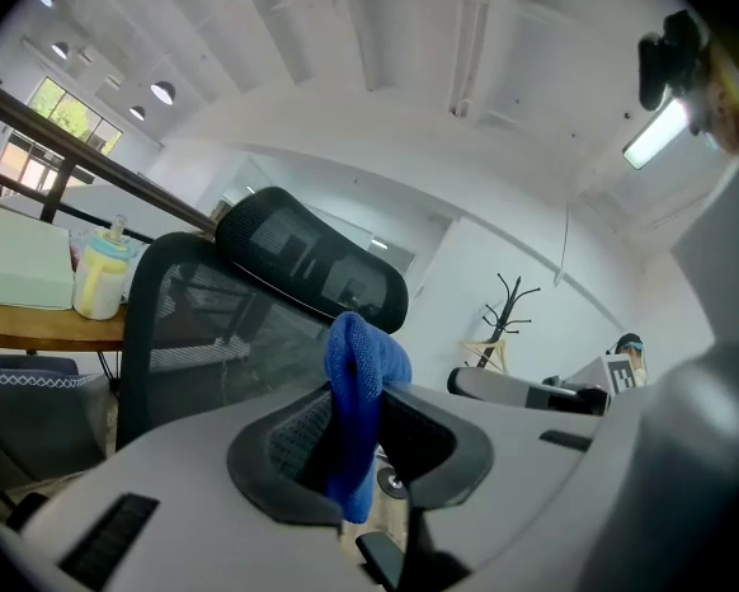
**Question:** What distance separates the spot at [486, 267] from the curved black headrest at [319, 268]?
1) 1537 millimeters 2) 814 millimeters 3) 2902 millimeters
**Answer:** 1

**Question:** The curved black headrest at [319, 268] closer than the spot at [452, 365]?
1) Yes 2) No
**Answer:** 1

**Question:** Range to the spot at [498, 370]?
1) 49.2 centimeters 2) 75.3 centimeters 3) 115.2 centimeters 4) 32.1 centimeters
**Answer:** 3

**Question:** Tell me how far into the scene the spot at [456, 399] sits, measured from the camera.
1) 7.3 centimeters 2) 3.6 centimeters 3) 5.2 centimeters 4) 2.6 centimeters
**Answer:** 1

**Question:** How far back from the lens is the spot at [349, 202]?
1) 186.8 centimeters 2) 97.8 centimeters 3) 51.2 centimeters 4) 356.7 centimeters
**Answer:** 4

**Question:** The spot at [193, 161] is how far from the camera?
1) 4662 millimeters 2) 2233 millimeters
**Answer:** 2

